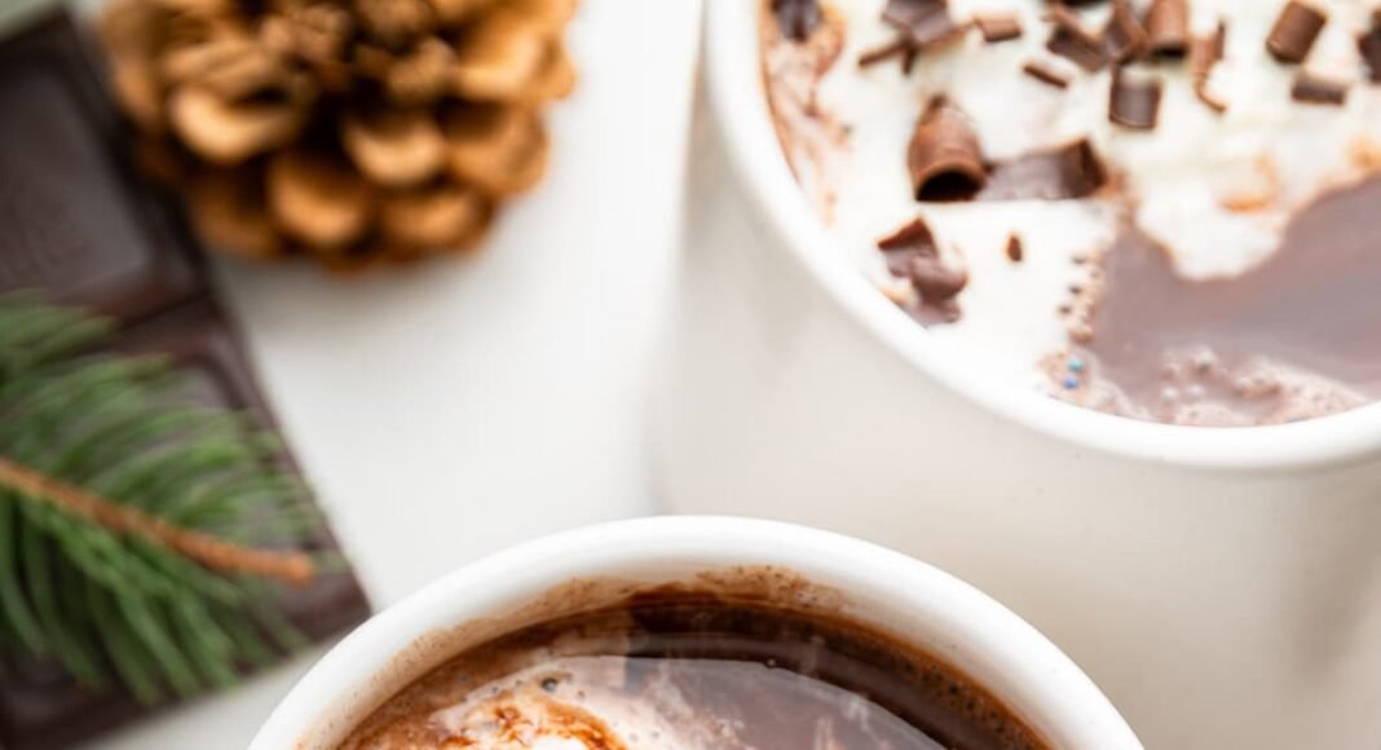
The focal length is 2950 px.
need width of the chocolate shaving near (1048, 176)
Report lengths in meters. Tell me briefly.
My estimate is 0.005 m.
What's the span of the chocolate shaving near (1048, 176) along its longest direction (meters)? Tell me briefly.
Around 0.013 m, longest side.
